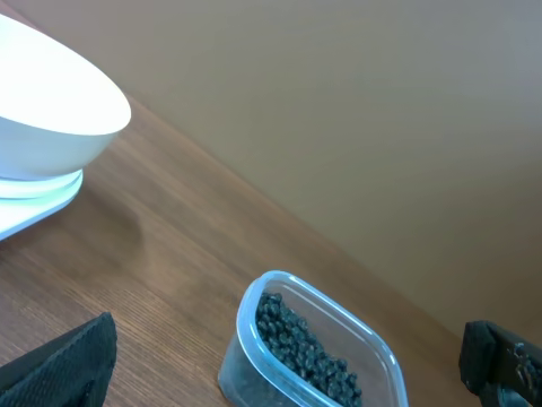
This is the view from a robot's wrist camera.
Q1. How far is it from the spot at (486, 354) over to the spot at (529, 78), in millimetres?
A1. 571 mm or so.

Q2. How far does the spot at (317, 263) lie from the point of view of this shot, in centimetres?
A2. Maybe 55.3 cm.

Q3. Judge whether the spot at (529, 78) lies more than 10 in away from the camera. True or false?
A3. true

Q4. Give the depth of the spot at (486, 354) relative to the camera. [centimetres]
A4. The depth is 8.4 cm.

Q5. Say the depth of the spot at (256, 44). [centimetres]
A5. About 55.9 cm.

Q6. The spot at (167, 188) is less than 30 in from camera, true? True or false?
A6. true

